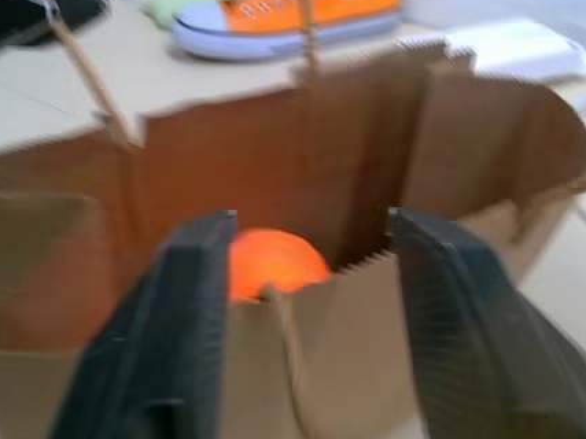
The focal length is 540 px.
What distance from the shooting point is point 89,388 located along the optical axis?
0.204 feet

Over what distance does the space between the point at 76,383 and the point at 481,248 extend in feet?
0.182

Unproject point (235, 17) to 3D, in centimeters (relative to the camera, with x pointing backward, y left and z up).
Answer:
(-58.1, 6.4, 22.4)

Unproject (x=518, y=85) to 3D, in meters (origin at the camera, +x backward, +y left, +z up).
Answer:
(-0.220, -0.092, 0.055)

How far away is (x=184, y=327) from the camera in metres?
0.066

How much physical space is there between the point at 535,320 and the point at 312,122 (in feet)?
0.591

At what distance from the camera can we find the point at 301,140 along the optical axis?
0.242 m

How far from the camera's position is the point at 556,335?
67mm

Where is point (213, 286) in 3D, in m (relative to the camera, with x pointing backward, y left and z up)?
(-0.075, 0.011, -0.009)

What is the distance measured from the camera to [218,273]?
0.079 metres

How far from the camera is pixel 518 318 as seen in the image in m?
0.068

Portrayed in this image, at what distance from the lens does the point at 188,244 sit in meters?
0.078

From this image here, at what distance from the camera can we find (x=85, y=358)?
6.4 cm

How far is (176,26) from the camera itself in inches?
22.91
